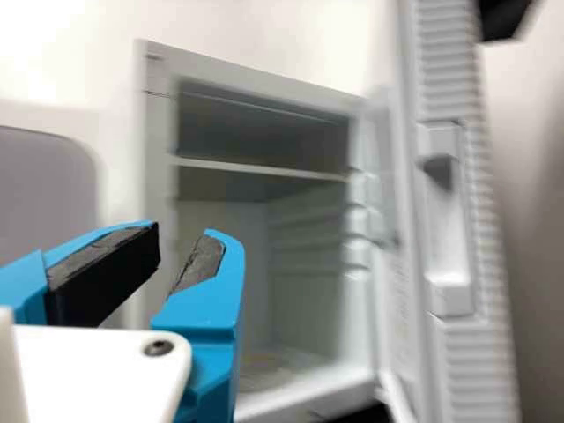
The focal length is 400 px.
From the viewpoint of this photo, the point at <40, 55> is 43.7 cm away.
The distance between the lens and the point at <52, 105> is 43.3 cm.
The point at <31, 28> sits 43.7 cm from the camera.
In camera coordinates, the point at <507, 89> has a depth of 49.1 cm.
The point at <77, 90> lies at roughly 44.5 cm from the camera.
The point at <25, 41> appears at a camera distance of 43.3 cm.
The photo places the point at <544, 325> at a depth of 42.9 cm.
